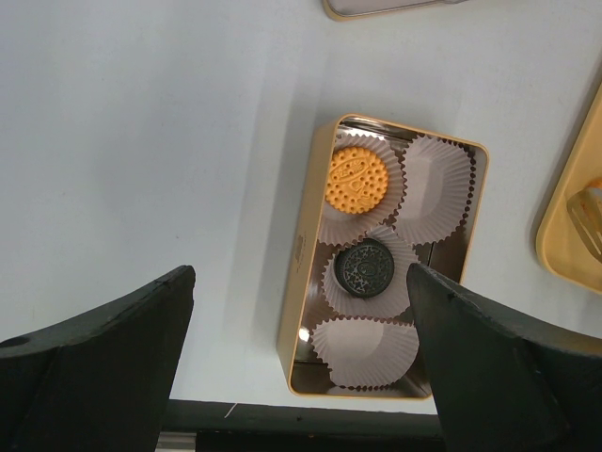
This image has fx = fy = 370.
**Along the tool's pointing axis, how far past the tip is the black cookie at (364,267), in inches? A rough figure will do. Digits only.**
3

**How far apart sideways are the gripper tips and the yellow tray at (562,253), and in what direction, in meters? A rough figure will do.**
right by 0.24

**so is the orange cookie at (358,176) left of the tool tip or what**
no

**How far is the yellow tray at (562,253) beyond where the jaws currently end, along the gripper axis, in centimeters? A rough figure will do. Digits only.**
11

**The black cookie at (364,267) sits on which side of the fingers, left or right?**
right

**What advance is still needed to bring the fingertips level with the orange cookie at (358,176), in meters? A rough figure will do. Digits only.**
0.11

